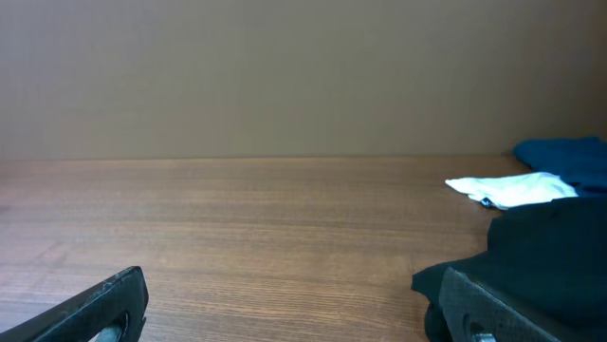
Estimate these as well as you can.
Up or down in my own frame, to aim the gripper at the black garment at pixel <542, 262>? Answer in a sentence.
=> For pointing at the black garment at pixel <542, 262>, the required vertical shift in gripper coordinates is down.
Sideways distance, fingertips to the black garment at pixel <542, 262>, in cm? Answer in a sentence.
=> The left/right gap between the gripper fingers and the black garment at pixel <542, 262> measures 22.7 centimeters right.
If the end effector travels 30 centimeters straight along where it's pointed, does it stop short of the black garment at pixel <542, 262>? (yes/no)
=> No.
